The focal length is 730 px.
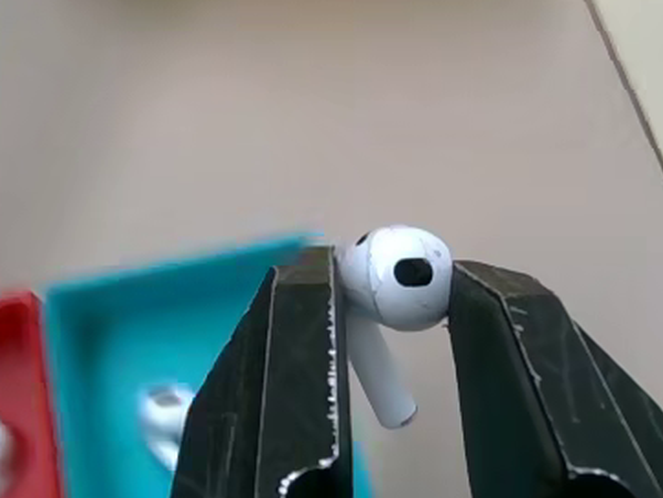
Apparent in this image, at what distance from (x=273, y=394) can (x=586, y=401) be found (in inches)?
1.14

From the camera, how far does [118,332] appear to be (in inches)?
8.00

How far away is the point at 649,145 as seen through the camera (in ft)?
0.87

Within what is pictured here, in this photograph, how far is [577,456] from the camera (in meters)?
0.06

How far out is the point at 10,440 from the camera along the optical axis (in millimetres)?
192

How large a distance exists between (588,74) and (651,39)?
3.2cm

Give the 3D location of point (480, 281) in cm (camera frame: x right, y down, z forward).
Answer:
(1.8, 0.4, 8.8)

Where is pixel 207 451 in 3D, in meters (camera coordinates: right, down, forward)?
(-0.011, 0.018, 0.064)

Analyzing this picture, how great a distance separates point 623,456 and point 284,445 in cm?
3.0

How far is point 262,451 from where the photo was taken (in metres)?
0.06

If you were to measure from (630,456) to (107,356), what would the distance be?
0.16 meters

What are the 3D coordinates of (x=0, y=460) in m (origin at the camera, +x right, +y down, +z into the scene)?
(-0.086, 0.055, 0.189)

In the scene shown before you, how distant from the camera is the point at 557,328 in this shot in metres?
0.07

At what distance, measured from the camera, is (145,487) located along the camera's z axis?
0.625 feet

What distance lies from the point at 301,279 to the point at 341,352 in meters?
0.01

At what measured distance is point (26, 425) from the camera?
0.641 feet

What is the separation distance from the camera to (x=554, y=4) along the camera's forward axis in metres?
0.29
